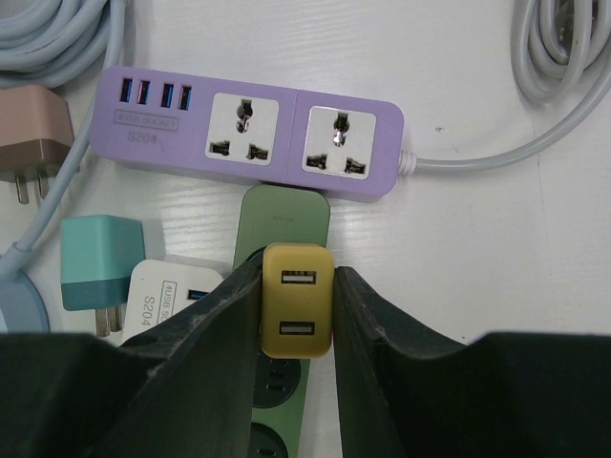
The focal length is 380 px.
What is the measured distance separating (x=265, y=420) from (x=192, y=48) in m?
0.21

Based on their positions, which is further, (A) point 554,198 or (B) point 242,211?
(A) point 554,198

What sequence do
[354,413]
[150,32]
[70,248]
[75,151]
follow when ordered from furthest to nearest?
[150,32], [75,151], [70,248], [354,413]

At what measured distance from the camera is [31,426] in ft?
0.10

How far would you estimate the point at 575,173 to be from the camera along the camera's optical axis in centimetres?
21.3

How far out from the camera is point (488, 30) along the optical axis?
0.22m

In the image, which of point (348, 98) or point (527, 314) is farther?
point (527, 314)

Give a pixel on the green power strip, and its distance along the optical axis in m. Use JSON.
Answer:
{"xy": [283, 221], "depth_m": 0.187}

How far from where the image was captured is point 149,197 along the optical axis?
0.22 meters

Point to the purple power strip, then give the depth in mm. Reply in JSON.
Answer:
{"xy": [253, 134], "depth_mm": 188}

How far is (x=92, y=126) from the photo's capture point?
0.624 ft

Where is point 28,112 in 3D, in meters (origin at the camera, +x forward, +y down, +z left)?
(0.195, -0.060, 0.144)

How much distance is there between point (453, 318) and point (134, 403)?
0.655 feet

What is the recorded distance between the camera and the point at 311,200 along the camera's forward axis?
188 mm

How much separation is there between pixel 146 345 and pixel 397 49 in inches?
8.35

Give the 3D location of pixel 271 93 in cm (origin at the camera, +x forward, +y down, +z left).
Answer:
(18.8, -6.6, 1.6)

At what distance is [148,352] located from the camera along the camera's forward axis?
0.06 meters

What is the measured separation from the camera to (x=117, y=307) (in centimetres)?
19.4

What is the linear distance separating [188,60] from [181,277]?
12.8cm
